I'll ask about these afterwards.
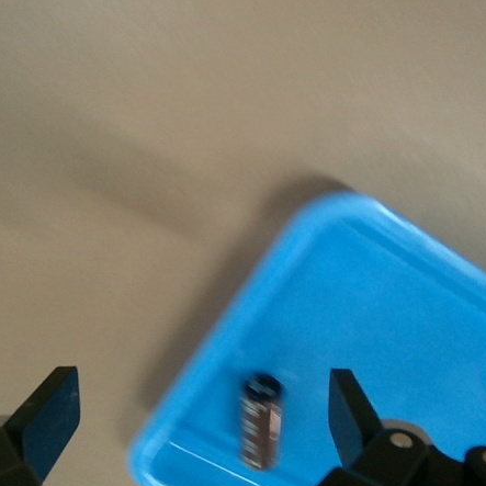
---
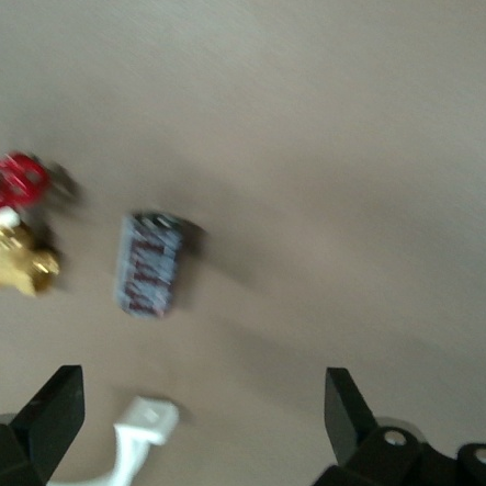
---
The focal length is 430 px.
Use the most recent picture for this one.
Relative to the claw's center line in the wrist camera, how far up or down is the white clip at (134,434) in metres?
0.056 down
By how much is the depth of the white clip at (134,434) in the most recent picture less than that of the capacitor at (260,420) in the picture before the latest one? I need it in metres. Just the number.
0.057
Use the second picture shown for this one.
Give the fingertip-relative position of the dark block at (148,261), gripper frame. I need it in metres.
0.028 to the left, 0.044 up, 0.040 forward
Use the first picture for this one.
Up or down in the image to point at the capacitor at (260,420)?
down
